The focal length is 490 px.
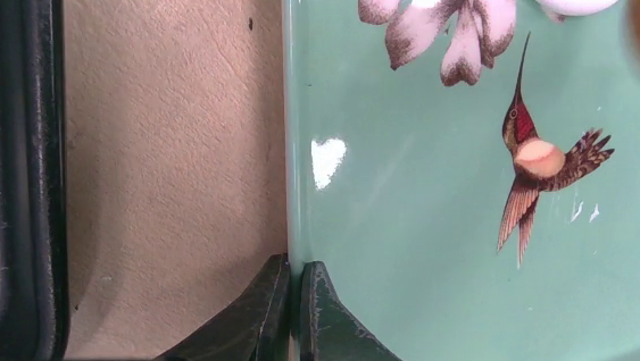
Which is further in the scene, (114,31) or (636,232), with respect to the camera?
(636,232)

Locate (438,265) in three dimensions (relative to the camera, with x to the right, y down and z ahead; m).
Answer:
(0.043, 0.031, 0.176)

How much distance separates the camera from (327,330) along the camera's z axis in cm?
9.0

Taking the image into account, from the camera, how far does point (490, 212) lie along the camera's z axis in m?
0.18

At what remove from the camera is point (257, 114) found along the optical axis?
0.454ft

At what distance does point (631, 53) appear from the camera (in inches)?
7.24

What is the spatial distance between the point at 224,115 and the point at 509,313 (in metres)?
0.14

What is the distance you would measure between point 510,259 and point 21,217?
16.6 centimetres

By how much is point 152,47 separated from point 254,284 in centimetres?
6.5

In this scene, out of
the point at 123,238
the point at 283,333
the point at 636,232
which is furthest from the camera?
the point at 636,232

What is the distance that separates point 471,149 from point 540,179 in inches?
1.48

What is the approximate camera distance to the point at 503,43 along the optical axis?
0.16 meters

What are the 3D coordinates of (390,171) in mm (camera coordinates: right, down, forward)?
(23, -3, 158)

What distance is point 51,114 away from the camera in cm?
11.6

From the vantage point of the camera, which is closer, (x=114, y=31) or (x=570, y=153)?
(x=114, y=31)

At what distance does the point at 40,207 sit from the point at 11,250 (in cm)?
1.4

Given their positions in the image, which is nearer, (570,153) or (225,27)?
(225,27)

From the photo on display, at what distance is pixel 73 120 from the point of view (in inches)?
4.78

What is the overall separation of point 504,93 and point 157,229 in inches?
4.77

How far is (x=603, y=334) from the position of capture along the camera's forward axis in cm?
22.8

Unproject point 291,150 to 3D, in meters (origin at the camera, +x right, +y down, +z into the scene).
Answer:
(-0.008, -0.009, 0.144)

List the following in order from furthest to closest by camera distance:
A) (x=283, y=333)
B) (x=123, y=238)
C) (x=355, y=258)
(x=355, y=258) > (x=123, y=238) > (x=283, y=333)

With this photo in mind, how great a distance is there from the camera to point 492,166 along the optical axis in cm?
17.4
